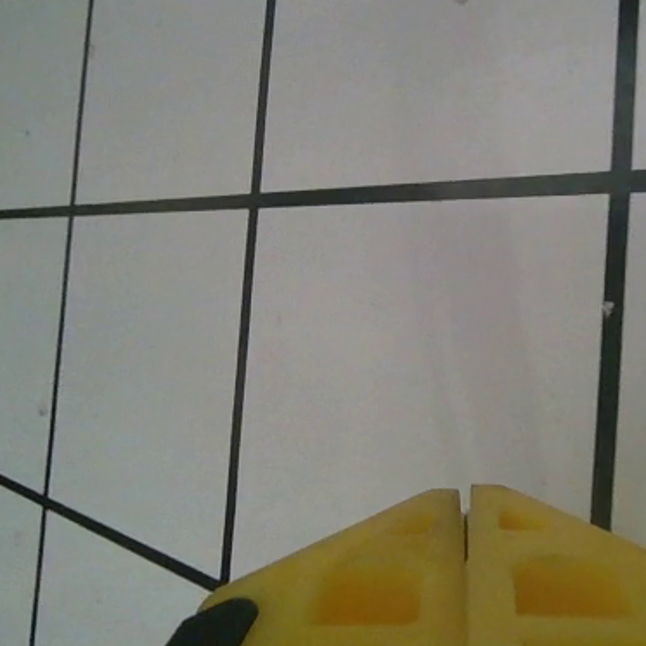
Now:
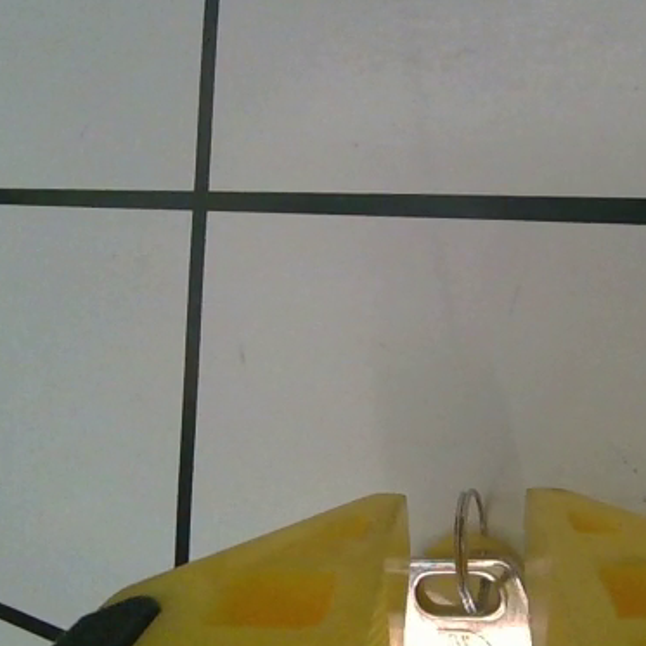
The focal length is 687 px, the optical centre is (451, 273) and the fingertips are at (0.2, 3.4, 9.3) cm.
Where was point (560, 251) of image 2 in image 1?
[500, 222]
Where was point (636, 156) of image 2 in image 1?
[554, 142]
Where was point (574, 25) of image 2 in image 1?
[510, 44]
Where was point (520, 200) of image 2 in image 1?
[472, 182]
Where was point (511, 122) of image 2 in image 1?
[467, 122]
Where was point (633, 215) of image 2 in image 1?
[551, 188]
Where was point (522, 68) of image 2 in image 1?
[474, 80]
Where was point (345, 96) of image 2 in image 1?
[353, 111]
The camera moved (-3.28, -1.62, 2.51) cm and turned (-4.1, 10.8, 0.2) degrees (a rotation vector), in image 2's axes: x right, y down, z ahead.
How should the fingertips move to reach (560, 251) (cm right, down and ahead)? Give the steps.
Match in image 1: (500, 222)
Lens distortion: small
Without the rotation = (500, 222) rotated by (4.1, -10.8, -0.2) degrees = (370, 172)
Shift in x = 370 - 560 = -190 px
Pixels from centre = 370 - 451 = -81 px
Depth = (focal length × move right - pixels from centre × move ahead) / shift = (687 × (-3.28) - (-81) × 2.51) / (-190) = (-2253.36 - (-203.31)) / (-190) = -2050.05 / (-190) = 10.8 cm
Right of the camera = (x - centre x) × depth / focal length = (560 - 451) × 10.8 / 687 = 1.7 cm
Down from the camera = (y - centre y) × depth / focal length = (251 - 273) × 10.8 / 687 = -0.3 cm
From the fingertips = (right, down, depth) - fingertips = (1.7, -0.3, 10.8) - (0.2, 3.4, 9.3) = (1.5, -3.7, 1.5) cm
Is that point where the fingertips would close? no
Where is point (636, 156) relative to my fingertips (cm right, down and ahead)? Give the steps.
Match in image 1: (554, 142)
Lens distortion: small
Without the rotation = (554, 142) rotated by (4.1, -10.8, -0.2) degrees = (424, 92)
Shift in x = 424 - 636 = -212 px
Pixels from centre = 424 - 451 = -27 px
Depth = (focal length × move right - pixels from centre × move ahead) / shift = (687 × (-3.28) - (-27) × 2.51) / (-212) = (-2253.36 - (-67.77)) / (-212) = -2185.59 / (-212) = 10.3 cm
Right of the camera = (x - centre x) × depth / focal length = (636 - 451) × 10.3 / 687 = 2.8 cm
Down from the camera = (y - centre y) × depth / focal length = (156 - 273) × 10.3 / 687 = -1.8 cm
From the fingertips = (right, down, depth) - fingertips = (2.8, -1.8, 10.3) - (0.2, 3.4, 9.3) = (2.6, -5.2, 1.0) cm
Is that point where the fingertips would close? no
